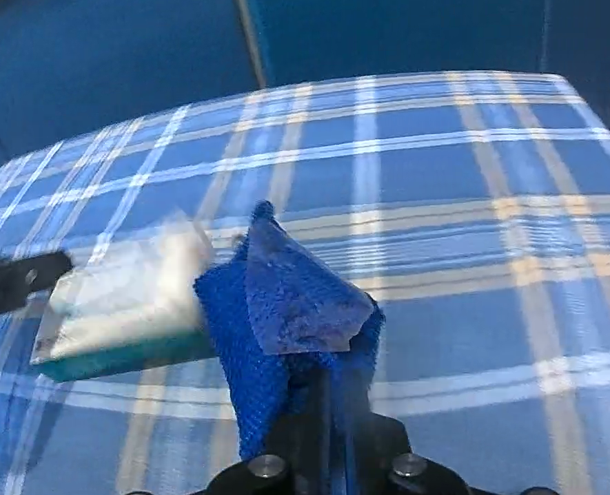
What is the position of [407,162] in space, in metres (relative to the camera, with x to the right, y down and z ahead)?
(0.055, -0.047, 0.223)

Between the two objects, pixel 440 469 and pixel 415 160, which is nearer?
pixel 440 469

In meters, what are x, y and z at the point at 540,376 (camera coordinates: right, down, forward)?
(0.081, 0.044, 0.125)

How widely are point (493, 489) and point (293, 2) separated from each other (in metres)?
0.537

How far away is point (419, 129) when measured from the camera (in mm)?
244

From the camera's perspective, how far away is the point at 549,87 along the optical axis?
0.858 ft

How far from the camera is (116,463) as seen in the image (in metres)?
0.135

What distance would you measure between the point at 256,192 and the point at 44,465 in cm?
17.5

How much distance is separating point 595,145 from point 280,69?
16.71 inches

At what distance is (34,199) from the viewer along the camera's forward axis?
0.994 feet

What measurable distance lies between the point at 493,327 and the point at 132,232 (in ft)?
0.641

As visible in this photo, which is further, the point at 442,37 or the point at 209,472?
the point at 442,37

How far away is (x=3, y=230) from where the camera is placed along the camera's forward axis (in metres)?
0.285

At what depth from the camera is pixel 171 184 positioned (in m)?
0.258

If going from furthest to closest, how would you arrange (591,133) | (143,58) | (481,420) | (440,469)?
1. (143,58)
2. (591,133)
3. (481,420)
4. (440,469)

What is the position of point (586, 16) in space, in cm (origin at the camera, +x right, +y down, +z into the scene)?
(48.0, -42.1, 53.9)

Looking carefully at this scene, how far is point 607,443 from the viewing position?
3.96 inches

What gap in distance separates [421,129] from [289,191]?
91 millimetres

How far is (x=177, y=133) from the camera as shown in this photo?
30.8cm

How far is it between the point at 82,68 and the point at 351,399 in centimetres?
53.8

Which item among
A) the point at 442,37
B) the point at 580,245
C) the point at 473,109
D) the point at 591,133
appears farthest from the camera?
the point at 442,37

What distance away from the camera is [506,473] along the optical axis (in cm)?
10.6

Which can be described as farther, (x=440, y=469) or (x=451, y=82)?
(x=451, y=82)
